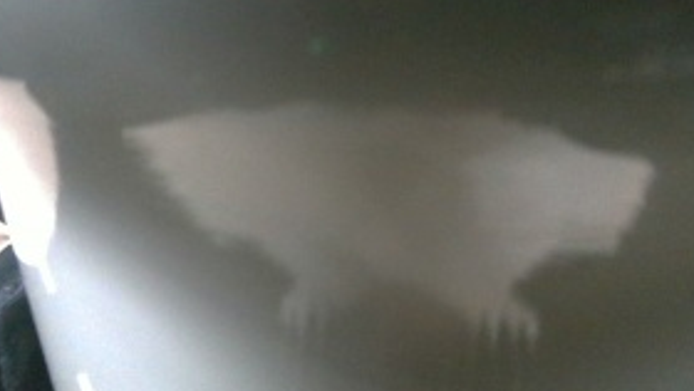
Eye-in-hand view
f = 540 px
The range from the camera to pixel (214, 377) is 5 centimeters.
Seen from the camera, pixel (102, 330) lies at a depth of 6 centimeters.
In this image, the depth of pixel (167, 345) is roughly 5 centimeters.
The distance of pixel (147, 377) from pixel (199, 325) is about 1 centimeter.
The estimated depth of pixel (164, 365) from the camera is 6 centimeters.
